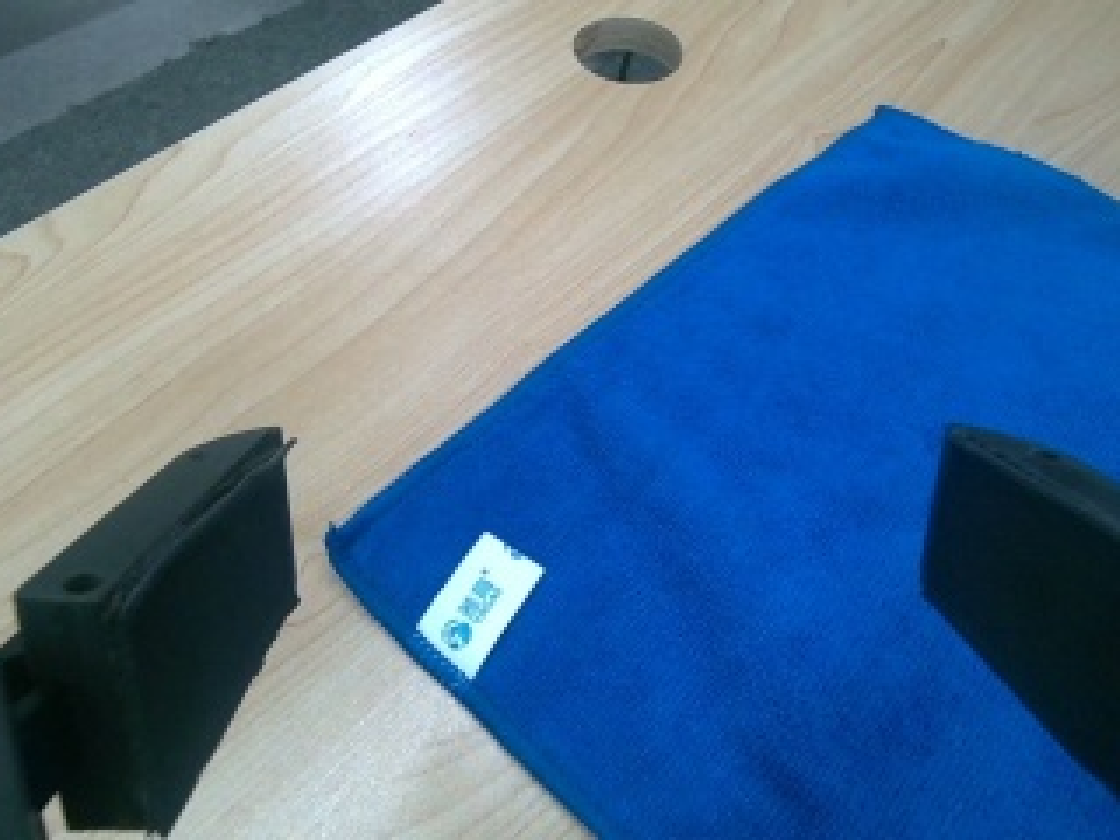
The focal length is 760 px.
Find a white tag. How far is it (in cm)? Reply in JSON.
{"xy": [495, 575], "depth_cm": 21.1}
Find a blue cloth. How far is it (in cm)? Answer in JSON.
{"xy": [729, 687], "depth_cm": 19.7}
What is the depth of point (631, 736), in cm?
19.1
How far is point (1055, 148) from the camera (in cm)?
31.5
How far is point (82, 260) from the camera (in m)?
0.268
